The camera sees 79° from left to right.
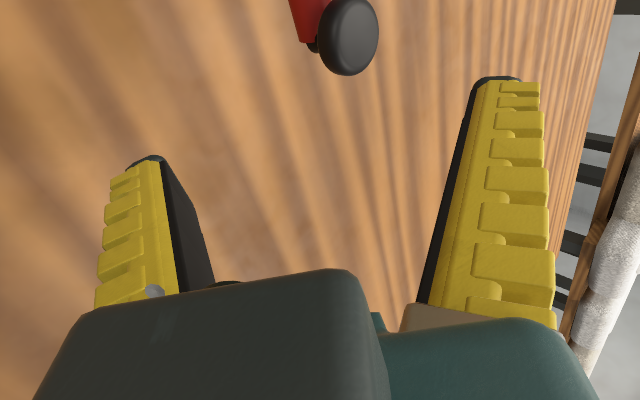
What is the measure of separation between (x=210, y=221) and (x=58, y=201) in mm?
76

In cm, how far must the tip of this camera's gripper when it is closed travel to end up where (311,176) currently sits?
12.8

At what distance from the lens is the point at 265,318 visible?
34 millimetres

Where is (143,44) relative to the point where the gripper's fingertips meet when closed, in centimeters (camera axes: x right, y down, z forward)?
(-7.6, -5.0, 2.6)

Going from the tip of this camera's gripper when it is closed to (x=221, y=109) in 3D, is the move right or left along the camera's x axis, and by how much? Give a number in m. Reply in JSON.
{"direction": "left", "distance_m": 0.051}

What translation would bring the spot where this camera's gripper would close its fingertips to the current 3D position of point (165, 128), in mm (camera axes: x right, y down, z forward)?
(-74, -17, 44)

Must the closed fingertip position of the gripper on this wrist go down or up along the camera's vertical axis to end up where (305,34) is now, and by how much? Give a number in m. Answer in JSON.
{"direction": "up", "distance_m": 0.046}

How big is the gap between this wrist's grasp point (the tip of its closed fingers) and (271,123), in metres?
0.10

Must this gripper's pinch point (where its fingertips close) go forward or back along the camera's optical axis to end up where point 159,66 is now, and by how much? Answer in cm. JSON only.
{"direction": "forward", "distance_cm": 3.3}

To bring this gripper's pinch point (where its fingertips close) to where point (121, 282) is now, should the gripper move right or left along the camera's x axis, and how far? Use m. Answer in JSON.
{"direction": "left", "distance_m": 0.046}

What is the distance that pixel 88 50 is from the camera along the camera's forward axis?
0.15 meters

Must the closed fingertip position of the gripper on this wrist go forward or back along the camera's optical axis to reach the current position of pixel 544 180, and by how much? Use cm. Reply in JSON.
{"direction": "back", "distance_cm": 6.0}

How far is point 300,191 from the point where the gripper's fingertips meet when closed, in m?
0.13

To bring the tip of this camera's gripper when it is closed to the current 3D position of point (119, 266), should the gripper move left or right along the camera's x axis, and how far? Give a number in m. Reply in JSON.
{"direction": "left", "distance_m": 0.049}

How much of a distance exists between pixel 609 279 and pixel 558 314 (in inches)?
90.63

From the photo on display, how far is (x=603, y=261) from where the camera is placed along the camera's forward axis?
76.28 inches

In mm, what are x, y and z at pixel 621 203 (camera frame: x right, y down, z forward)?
(1504, 17, 1923)

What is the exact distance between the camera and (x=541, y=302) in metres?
0.07

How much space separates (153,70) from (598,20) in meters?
0.75

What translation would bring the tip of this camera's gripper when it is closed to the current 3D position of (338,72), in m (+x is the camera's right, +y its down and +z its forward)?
(0.008, -0.030, 0.003)
